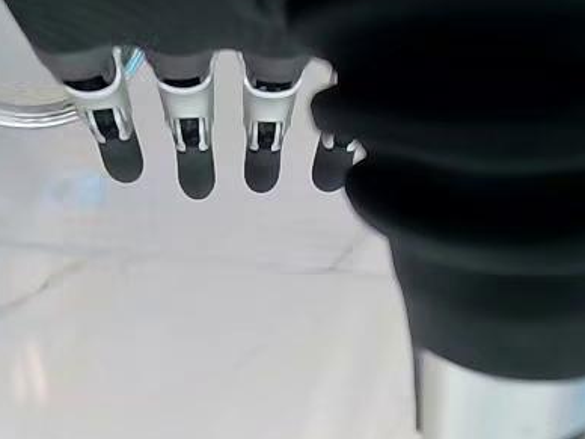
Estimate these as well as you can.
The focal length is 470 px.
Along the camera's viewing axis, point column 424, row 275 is 2.6 in out.
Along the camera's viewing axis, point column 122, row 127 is 5.5 in out.
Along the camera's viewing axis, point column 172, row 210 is 20.8 in out.
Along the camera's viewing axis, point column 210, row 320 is 22.9 in out.
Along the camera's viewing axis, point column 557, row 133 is 1.8 in out.
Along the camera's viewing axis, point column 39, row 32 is 3.4 in out.
